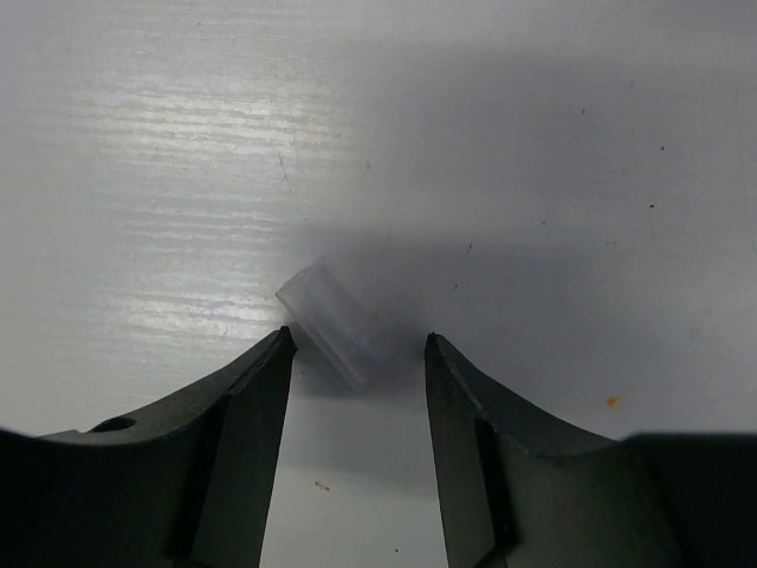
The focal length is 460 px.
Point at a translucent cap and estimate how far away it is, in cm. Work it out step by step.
Position in the image: (325, 314)
Opposite edges: (295, 274), (370, 366)
Size in pixels = √((370 − 295)² + (366 − 274)²) = 119 px
True size ≈ 3.9 cm
Distance = focal length × true size ÷ size in pixels = 460 × 3.9 ÷ 119 = 15.1 cm
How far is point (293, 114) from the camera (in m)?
0.13
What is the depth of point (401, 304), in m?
0.15
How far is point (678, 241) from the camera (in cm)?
14.0
